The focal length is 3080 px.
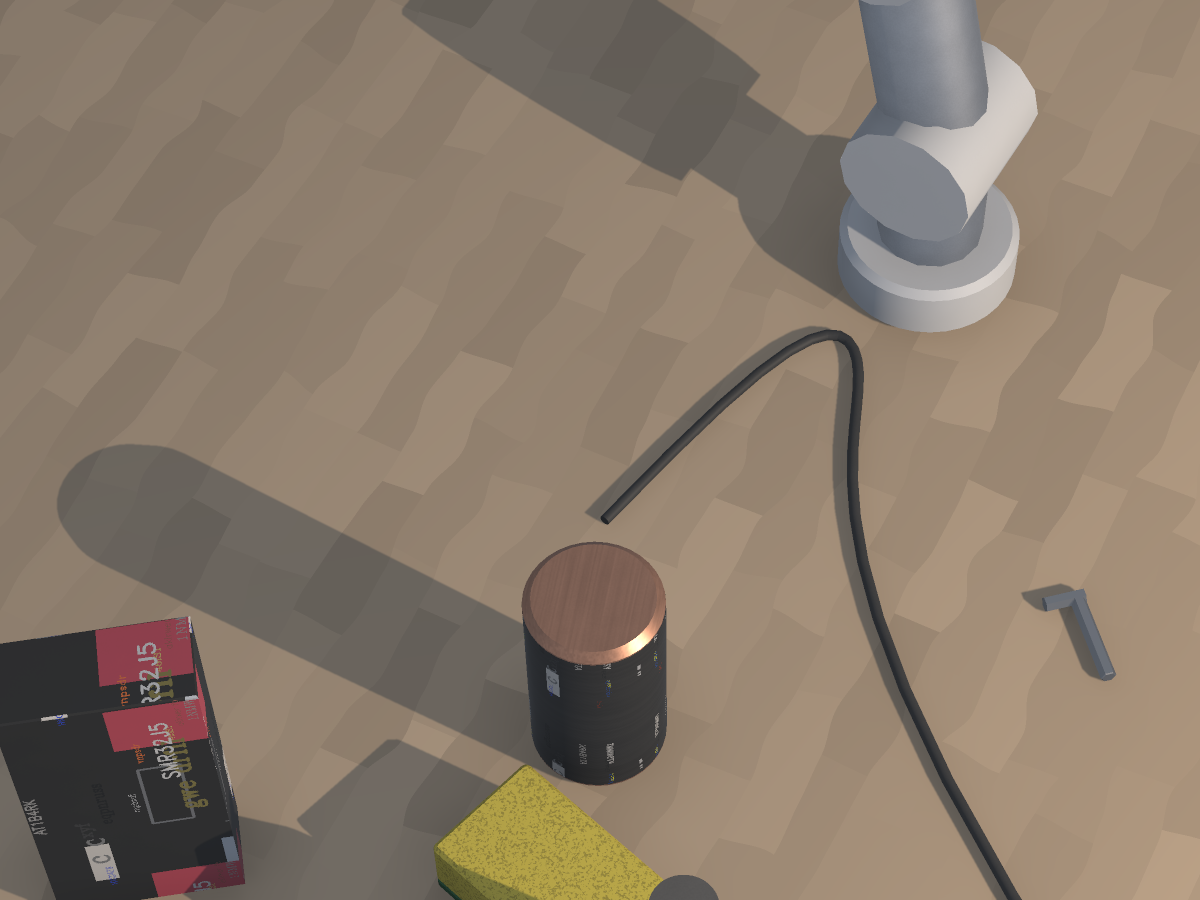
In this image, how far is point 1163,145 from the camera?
5.604ft

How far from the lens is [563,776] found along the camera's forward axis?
148.3 cm

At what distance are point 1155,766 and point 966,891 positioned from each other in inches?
4.57

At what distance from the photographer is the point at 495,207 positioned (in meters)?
1.693

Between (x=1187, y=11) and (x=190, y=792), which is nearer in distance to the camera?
(x=190, y=792)

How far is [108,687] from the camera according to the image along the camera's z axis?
51.88 inches

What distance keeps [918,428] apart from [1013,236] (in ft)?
0.388

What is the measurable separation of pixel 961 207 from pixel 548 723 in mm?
337

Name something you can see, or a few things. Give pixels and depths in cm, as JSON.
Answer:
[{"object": "hex key", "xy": [1085, 626], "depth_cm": 152.4}]

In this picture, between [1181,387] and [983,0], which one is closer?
[1181,387]

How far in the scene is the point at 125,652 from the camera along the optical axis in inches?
52.27

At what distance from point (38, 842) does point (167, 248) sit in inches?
15.99

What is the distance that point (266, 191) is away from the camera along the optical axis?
1703mm

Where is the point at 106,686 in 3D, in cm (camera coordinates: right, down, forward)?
(-21.1, 10.1, 131.8)

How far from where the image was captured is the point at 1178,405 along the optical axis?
63.27 inches

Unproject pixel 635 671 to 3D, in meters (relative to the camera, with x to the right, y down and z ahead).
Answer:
(0.016, 0.101, 1.404)

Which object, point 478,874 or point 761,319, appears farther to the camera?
point 761,319

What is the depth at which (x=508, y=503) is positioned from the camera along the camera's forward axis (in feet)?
5.185
